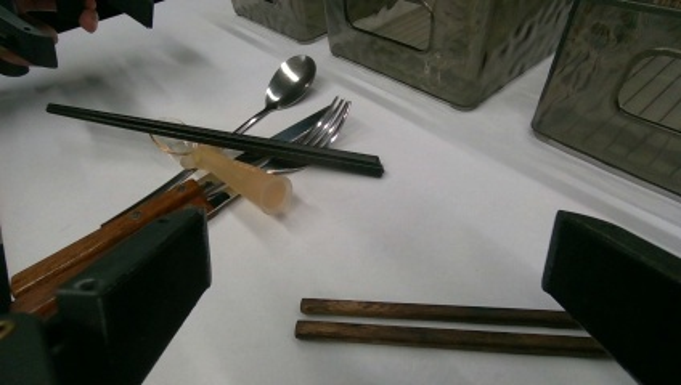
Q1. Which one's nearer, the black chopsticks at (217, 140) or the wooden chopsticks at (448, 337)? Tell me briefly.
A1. The wooden chopsticks.

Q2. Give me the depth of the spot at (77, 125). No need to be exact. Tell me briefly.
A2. Somewhere near 11 inches.

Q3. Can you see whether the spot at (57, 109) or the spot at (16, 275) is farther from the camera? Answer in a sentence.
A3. The spot at (57, 109) lies farther out.

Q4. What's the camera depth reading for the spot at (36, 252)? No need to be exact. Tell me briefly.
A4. About 8 inches from the camera.

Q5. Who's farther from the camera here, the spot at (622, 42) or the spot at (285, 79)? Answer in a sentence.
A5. The more distant is the spot at (285, 79).

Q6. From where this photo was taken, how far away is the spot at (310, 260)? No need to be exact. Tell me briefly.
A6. 7 inches.

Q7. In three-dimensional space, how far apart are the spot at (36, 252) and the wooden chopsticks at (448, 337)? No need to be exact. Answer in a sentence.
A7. I get 9 inches.

